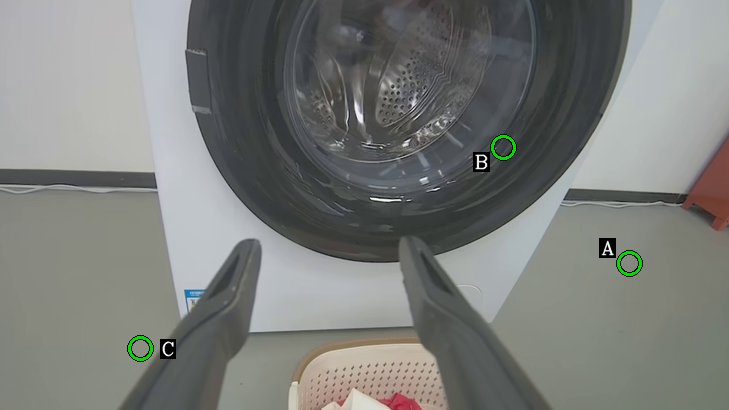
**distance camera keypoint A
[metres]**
1.005 m

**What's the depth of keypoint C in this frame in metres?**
0.566 m

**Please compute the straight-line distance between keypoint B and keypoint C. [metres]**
0.661 m

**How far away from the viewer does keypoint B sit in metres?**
0.481 m

